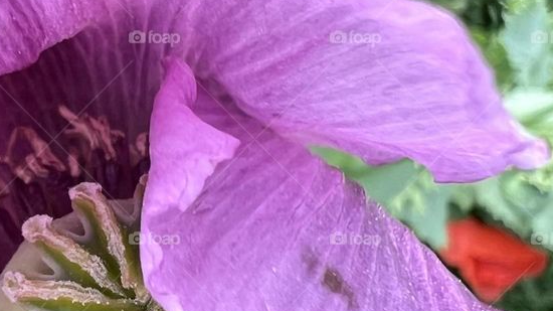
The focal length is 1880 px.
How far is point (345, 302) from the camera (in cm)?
37.2
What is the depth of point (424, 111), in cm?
35.6
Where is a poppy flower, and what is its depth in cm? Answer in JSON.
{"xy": [490, 257], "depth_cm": 56.8}
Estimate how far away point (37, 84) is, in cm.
44.8
